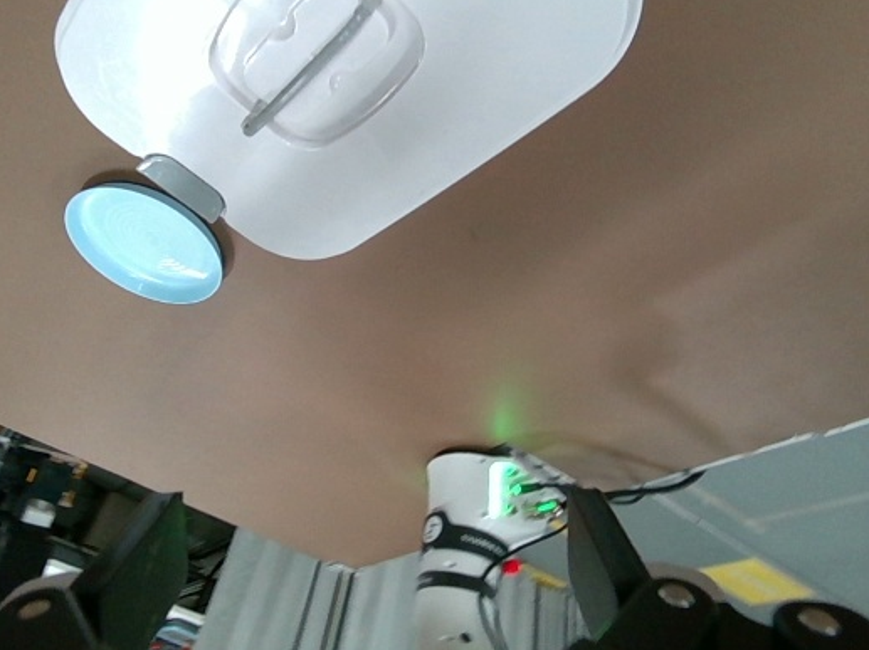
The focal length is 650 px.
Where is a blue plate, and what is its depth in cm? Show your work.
Location: (130, 229)
Edges: (73, 200), (218, 283)
Apparent size = sqrt((218 - 73)^2 + (283 - 200)^2) = 167 px
True size: about 18.4 cm
Depth = focal length * true size / apparent size = 650 * 18.4 / 167 = 71.6 cm
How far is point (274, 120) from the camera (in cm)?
41.4
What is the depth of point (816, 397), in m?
0.755
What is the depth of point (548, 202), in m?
0.619
